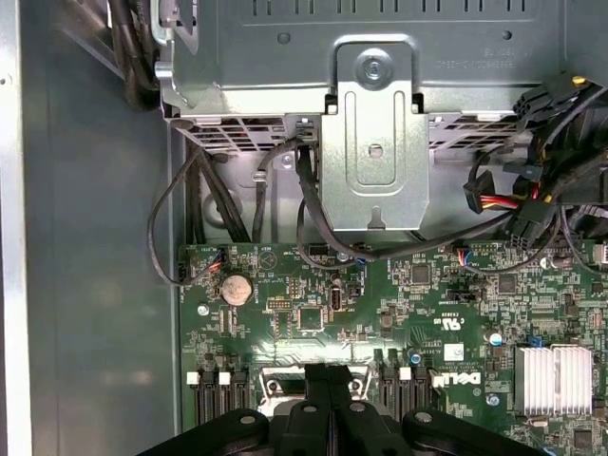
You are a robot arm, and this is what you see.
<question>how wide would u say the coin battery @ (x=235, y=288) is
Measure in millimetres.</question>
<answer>21mm.</answer>
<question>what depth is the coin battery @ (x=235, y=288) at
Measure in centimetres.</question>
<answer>24.7cm.</answer>
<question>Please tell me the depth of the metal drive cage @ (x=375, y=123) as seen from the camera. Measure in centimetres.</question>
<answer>16.8cm.</answer>
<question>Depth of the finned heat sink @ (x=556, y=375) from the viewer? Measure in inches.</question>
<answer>9.5in.</answer>
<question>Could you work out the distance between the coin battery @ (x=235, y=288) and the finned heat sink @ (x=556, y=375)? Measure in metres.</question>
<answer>0.218m.</answer>
